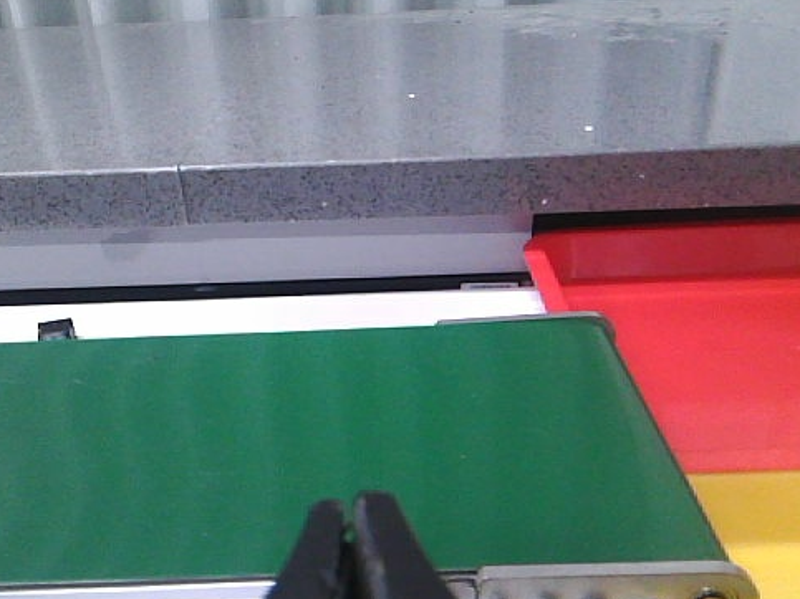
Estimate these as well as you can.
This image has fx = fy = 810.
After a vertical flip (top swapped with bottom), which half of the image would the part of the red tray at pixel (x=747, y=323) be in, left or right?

right

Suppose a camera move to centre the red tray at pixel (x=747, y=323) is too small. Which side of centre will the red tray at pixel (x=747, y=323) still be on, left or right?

right

